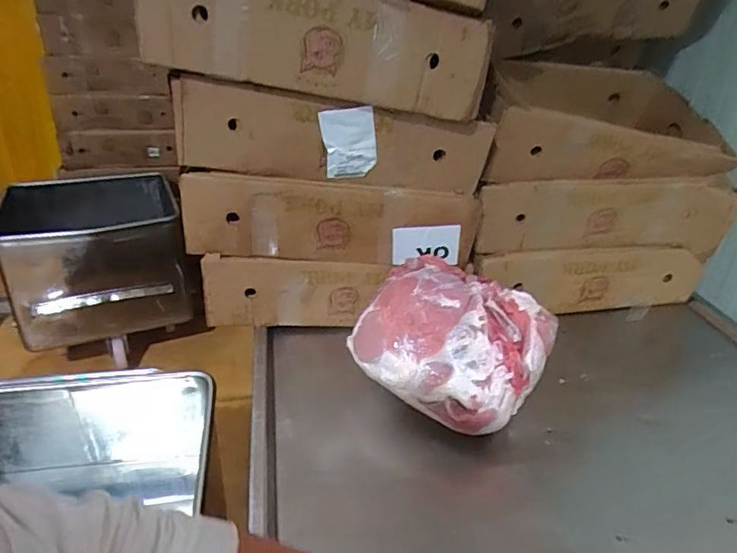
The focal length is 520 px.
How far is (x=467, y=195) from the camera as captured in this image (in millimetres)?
1045

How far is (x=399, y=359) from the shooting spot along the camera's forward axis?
883 millimetres

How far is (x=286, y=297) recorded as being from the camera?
1.112m

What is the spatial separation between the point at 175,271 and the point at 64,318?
44.1 centimetres

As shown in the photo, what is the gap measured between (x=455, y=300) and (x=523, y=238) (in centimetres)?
33.6

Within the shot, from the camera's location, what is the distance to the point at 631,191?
111.3cm

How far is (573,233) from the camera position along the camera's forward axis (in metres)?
1.155

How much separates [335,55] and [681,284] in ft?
3.213

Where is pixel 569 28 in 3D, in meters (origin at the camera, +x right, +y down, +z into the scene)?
(0.489, -0.603, 1.267)

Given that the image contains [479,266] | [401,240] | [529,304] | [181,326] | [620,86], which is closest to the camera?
[529,304]

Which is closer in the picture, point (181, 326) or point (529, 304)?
point (529, 304)

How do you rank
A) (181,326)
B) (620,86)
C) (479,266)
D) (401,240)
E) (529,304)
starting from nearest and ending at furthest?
(529,304) < (401,240) < (479,266) < (620,86) < (181,326)

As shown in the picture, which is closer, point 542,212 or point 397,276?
point 397,276

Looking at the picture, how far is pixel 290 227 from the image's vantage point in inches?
39.75

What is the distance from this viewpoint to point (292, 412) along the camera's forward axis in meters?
1.073

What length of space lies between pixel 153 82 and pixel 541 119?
1891 millimetres

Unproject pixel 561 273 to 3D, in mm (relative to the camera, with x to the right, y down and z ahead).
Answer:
(447, -8, 1204)

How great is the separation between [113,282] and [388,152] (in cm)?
168.8

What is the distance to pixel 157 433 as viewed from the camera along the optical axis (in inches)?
50.56

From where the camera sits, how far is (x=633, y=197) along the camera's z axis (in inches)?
44.27

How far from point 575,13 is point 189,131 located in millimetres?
929

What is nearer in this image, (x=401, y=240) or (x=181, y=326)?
(x=401, y=240)

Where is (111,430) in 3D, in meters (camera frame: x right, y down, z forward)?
(-0.614, 0.367, 1.243)
